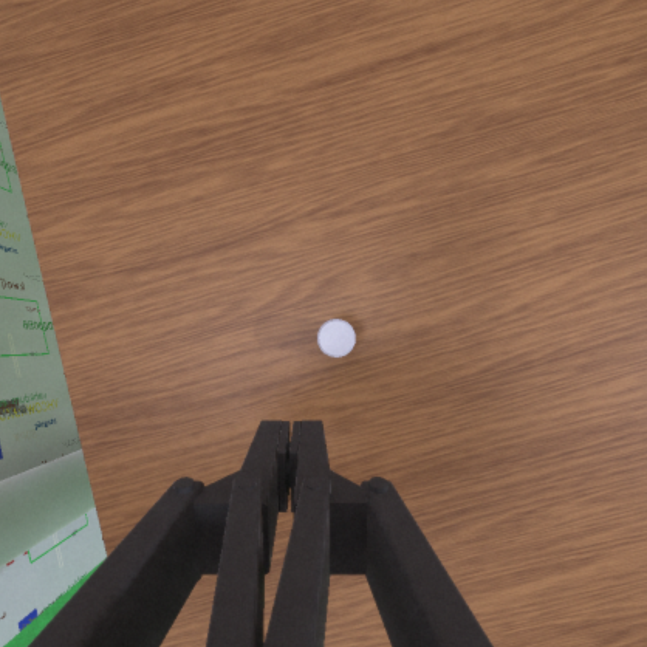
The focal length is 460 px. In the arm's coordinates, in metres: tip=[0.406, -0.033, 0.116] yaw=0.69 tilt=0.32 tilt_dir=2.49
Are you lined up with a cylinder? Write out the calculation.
Cylinder: pixel (336, 338)
Spot straight below the gripper: (321, 400)
Gap right in the picture ≈ 0.011 m
Gap up in the picture ≈ 0.037 m
Picture right, in the arm's axes = (cos(yaw), sin(yaw)) = (cos(0.69), sin(0.69)) = (0.771, 0.637)
Picture up, in the arm's axes = (-sin(yaw), cos(yaw)) = (-0.637, 0.771)
Move = gap right × picture right + gap up × picture up = 0.011 × (0.771, 0.637) + 0.037 × (-0.637, 0.771) = (-0.015, 0.036) m
New position = tip + move = (0.406, -0.033) + (-0.015, 0.036) = (0.391, 0.003) m
Length of the move = √((-0.015)² + 0.036²) = 0.039 m
Lined up (within 0.02 m)? 0.039 ≥ 0.02, so no
